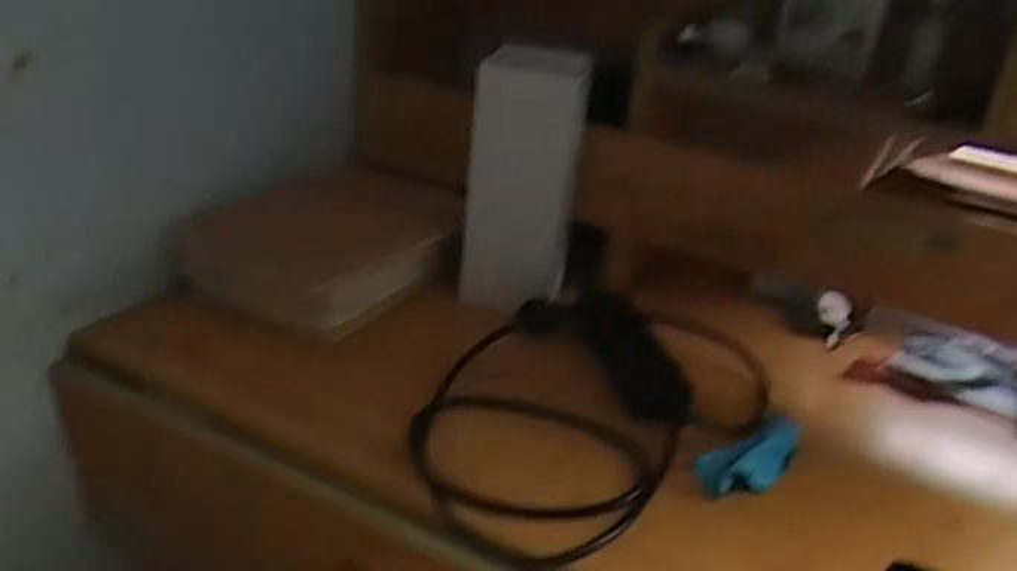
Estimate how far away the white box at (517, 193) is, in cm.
87.9
